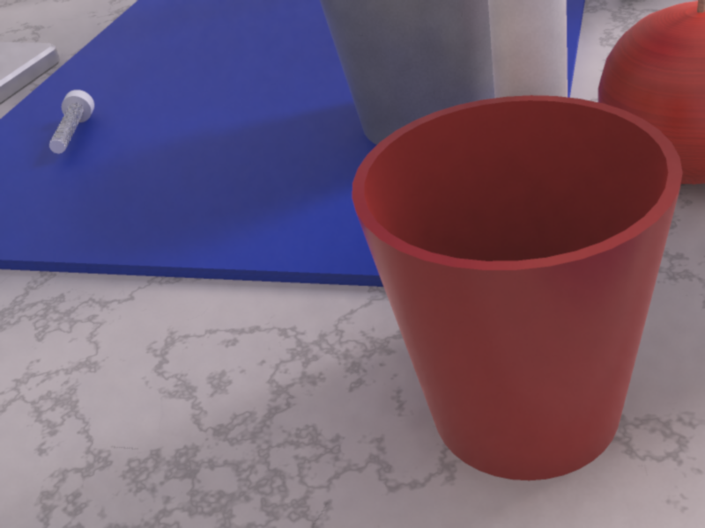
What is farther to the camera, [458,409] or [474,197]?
[474,197]

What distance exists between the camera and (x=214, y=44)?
1.673 feet

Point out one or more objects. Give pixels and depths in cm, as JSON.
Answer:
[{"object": "cup", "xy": [526, 325], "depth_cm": 18.8}]

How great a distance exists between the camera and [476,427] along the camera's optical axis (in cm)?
22.2

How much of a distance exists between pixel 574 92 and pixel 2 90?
32.3 centimetres

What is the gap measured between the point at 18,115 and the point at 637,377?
36.3cm

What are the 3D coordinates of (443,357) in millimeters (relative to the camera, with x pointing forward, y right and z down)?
(207, 22, 23)

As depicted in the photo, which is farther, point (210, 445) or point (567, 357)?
point (210, 445)

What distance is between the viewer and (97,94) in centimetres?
47.9

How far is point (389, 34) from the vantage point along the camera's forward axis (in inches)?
13.09

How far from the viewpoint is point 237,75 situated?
46.9cm

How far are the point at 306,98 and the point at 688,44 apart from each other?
196mm

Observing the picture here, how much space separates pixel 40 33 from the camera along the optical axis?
1.942 ft

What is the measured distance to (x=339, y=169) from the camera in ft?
1.217

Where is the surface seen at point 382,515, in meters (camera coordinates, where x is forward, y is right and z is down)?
(0.232, 0.008, 0.068)

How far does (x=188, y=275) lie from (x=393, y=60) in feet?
0.383

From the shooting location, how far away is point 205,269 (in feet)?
1.079

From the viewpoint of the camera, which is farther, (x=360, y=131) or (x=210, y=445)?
(x=360, y=131)
